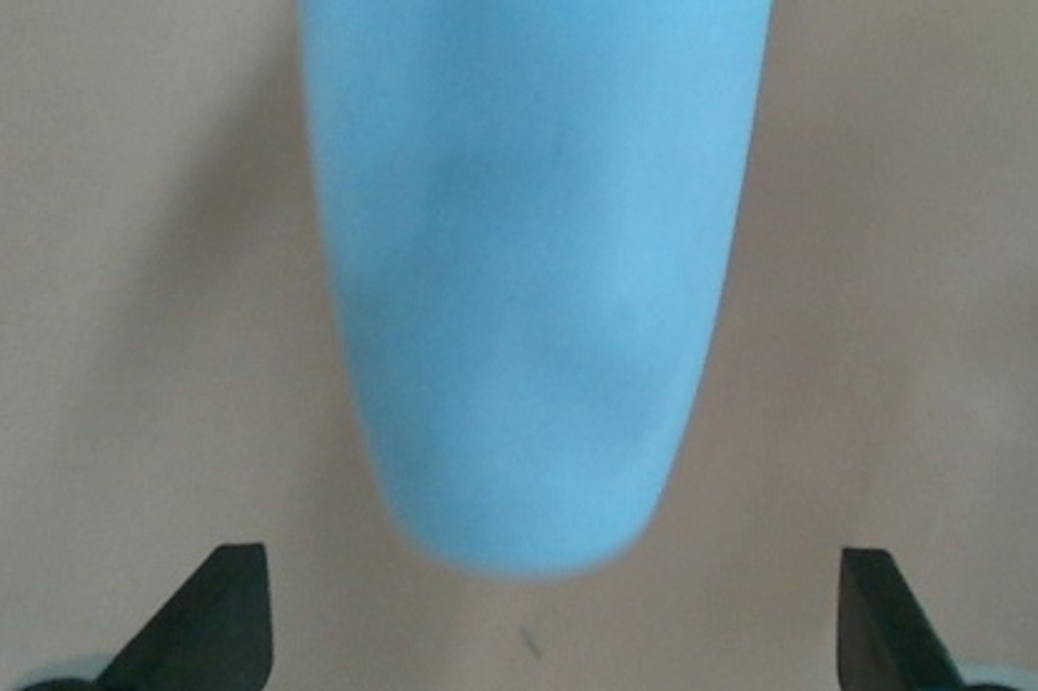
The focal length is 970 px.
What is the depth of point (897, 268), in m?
0.628
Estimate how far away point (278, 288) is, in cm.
50.2
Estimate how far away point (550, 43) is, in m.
0.176
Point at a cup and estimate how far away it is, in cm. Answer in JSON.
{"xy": [532, 103], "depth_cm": 17.9}
